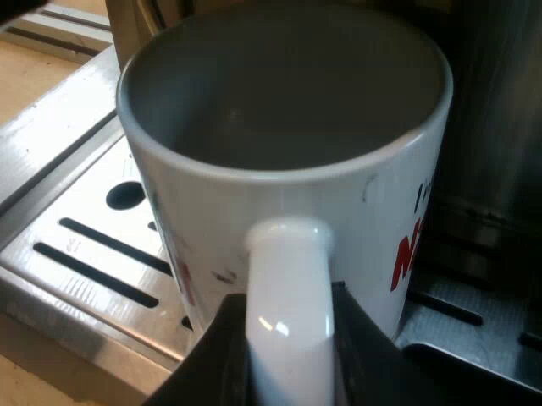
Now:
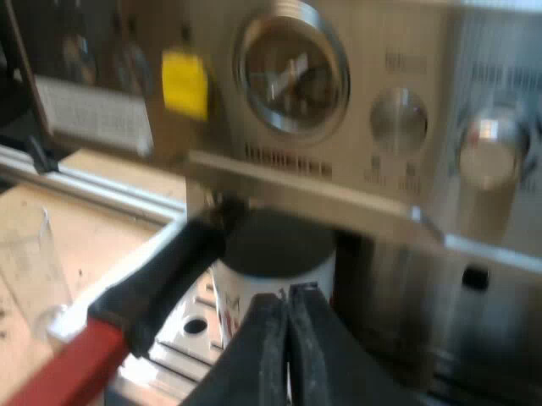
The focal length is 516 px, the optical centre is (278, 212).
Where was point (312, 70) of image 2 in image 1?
out of view
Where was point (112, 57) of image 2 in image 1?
out of view
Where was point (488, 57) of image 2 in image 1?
out of view
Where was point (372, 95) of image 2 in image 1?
out of view
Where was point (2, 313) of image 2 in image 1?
out of view
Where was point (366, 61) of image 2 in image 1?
out of view
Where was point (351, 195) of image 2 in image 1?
out of view
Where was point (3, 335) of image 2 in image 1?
out of view
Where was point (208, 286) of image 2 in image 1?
hidden
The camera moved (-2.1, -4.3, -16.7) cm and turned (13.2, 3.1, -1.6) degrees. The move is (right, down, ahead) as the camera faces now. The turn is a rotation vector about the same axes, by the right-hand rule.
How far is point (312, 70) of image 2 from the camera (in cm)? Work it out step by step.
In image 1: out of view, so can't triangulate
Depth by eye: about 18.9 cm
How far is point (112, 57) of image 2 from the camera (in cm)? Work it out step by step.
In image 1: out of view, so can't triangulate
Depth by eye: about 22.7 cm
